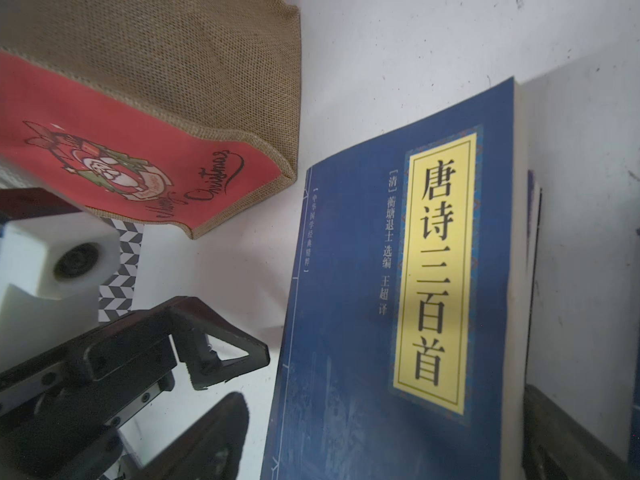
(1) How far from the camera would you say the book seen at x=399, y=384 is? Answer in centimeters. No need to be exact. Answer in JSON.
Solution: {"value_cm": 9}
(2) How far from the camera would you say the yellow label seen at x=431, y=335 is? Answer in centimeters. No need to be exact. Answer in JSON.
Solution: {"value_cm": 9}
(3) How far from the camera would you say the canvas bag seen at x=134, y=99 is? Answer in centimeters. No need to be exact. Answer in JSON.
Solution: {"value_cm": 16}
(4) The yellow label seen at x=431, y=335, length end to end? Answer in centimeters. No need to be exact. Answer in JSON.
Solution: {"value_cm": 9}
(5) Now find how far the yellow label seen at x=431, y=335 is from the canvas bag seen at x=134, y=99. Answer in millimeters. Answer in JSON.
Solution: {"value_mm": 205}
